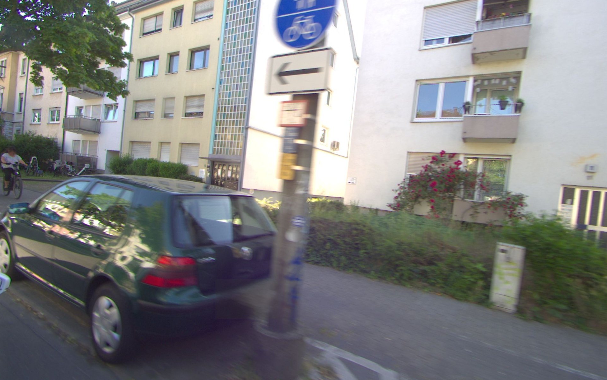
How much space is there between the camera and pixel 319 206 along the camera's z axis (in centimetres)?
891

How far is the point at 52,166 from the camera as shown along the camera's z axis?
2680 cm

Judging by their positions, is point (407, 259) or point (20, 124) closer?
point (407, 259)

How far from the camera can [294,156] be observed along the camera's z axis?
8.13 ft

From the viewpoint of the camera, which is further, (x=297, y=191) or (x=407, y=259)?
(x=407, y=259)

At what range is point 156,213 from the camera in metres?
2.46

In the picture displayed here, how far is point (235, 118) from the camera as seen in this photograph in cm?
1701

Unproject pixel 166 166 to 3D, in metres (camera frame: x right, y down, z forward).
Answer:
(-7.80, -1.26, 17.93)

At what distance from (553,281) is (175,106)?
20.0m

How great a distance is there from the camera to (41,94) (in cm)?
3109

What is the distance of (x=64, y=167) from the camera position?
23.4 meters

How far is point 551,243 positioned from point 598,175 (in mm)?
7807

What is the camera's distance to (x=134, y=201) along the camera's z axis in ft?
8.74

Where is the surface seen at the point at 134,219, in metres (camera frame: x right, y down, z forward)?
(-1.39, 0.24, 2.59)

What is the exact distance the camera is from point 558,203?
10.1m

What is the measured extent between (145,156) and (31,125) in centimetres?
1995

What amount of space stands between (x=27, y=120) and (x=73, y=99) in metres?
9.57

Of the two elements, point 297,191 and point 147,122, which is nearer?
point 297,191

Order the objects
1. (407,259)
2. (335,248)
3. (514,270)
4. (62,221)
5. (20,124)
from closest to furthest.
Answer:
(62,221) → (514,270) → (407,259) → (335,248) → (20,124)

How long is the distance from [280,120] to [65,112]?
33661mm

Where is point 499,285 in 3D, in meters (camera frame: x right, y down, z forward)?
(2.91, 1.37, 4.62)

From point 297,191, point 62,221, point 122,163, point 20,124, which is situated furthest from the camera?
point 20,124

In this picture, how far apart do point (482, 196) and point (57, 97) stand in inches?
1376
